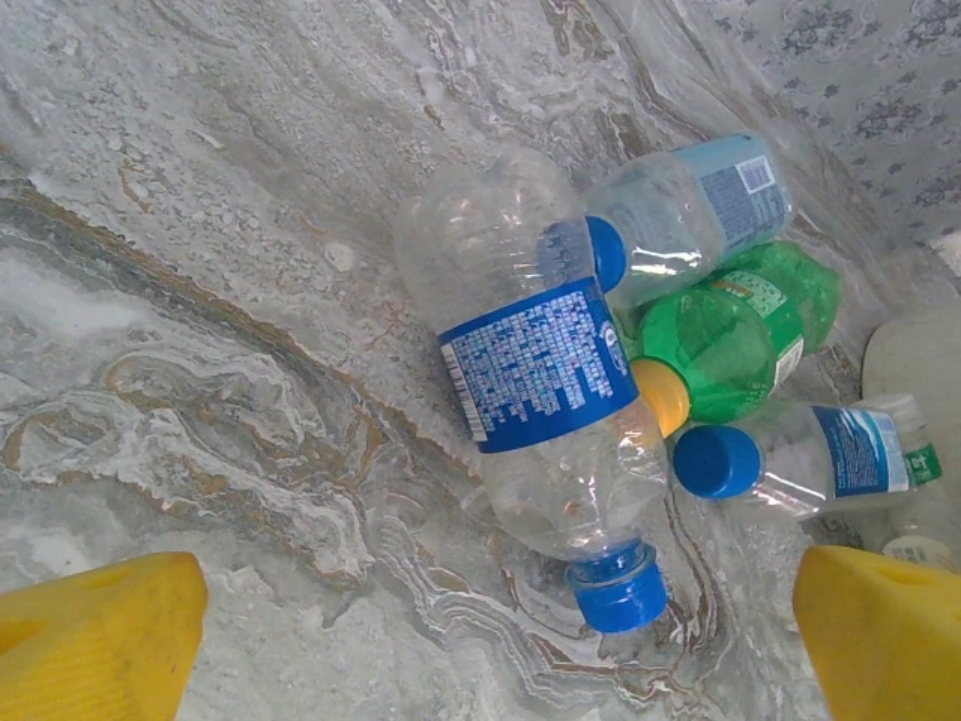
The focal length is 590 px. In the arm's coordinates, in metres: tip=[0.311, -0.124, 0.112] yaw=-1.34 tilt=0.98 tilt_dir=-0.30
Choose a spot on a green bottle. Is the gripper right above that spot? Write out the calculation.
Green bottle: at (718, 341)
Where the gripper would land: (289, 579)
Error right in the image: about 0.142 m
Error up in the image: about 0.089 m
Image right, in the arm's axes = (cos(yaw), sin(yaw)) = (cos(-1.34), sin(-1.34)) = (0.229, -0.973)
Image up, in the arm's axes = (-sin(yaw), cos(yaw)) = (0.973, 0.229)
Move = error right * image right + error up * image up = 0.142 * (0.229, -0.973) + 0.089 * (0.973, 0.229) = (0.119, -0.118) m
Goal = tip + move = (0.311, -0.124) + (0.119, -0.118) = (0.430, -0.242) m
Distance to move = sqrt(0.119^2 + (-0.118)^2) = 0.168 m
Lined up (within 0.02 m)? 0.168 >= 0.02, so no
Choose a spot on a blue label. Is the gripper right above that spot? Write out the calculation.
Blue label: at (538, 368)
Where the gripper would land: (289, 579)
Error right in the image: about 0.048 m
Error up in the image: about 0.059 m
Image right, in the arm's axes = (cos(yaw), sin(yaw)) = (cos(-1.34), sin(-1.34)) = (0.229, -0.973)
Image up, in the arm's axes = (-sin(yaw), cos(yaw)) = (0.973, 0.229)
Move = error right * image right + error up * image up = 0.048 * (0.229, -0.973) + 0.059 * (0.973, 0.229) = (0.068, -0.033) m
Goal = tip + move = (0.311, -0.124) + (0.068, -0.033) = (0.379, -0.157) m
Distance to move = sqrt(0.068^2 + (-0.033)^2) = 0.076 m
Lined up (within 0.02 m)? 0.076 >= 0.02, so no
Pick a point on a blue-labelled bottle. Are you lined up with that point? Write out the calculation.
Blue-labelled bottle: at (491, 247)
Where the gripper would land: (289, 579)
Error right in the image: about 0.031 m
Error up in the image: about 0.092 m
Image right, in the arm's axes = (cos(yaw), sin(yaw)) = (cos(-1.34), sin(-1.34)) = (0.229, -0.973)
Image up, in the arm's axes = (-sin(yaw), cos(yaw)) = (0.973, 0.229)
Move = error right * image right + error up * image up = 0.031 * (0.229, -0.973) + 0.092 * (0.973, 0.229) = (0.097, -0.009) m
Goal = tip + move = (0.311, -0.124) + (0.097, -0.009) = (0.408, -0.133) m
Distance to move = sqrt(0.097^2 + (-0.009)^2) = 0.097 m
Lined up (within 0.02 m)? 0.097 >= 0.02, so no
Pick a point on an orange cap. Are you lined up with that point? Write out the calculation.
Orange cap: at (662, 386)
Where the gripper would land: (289, 579)
Error right in the image: about 0.113 m
Error up in the image: about 0.067 m
Image right, in the arm's axes = (cos(yaw), sin(yaw)) = (cos(-1.34), sin(-1.34)) = (0.229, -0.973)
Image up, in the arm's axes = (-sin(yaw), cos(yaw)) = (0.973, 0.229)
Move = error right * image right + error up * image up = 0.113 * (0.229, -0.973) + 0.067 * (0.973, 0.229) = (0.091, -0.095) m
Goal = tip + move = (0.311, -0.124) + (0.091, -0.095) = (0.402, -0.219) m
Distance to move = sqrt(0.091^2 + (-0.095)^2) = 0.132 m
Lined up (within 0.02 m)? 0.132 >= 0.02, so no
